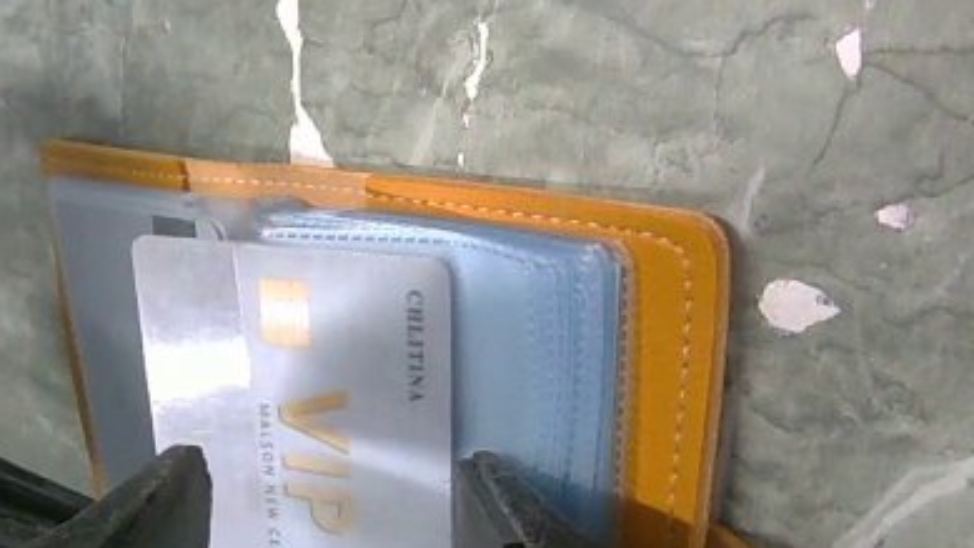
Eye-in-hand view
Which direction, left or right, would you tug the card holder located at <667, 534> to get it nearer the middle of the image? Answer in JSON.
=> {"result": "left"}
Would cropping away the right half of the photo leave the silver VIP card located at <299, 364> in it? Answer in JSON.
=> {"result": "yes"}
